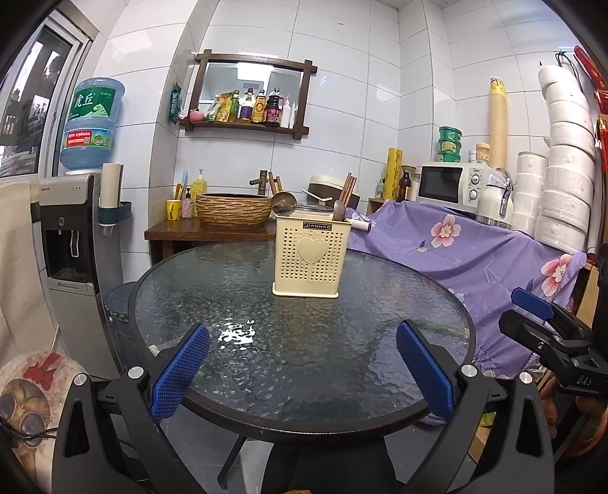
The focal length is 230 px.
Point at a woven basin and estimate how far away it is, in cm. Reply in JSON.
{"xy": [218, 209], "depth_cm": 93.6}
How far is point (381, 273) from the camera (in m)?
0.65
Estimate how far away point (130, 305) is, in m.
0.32
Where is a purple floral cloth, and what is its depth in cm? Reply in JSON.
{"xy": [478, 261], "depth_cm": 68.5}
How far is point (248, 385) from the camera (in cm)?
22.8
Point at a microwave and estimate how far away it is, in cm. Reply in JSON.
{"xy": [455, 186], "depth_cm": 94.1}
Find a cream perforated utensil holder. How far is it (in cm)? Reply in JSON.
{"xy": [311, 246], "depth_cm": 42.7}
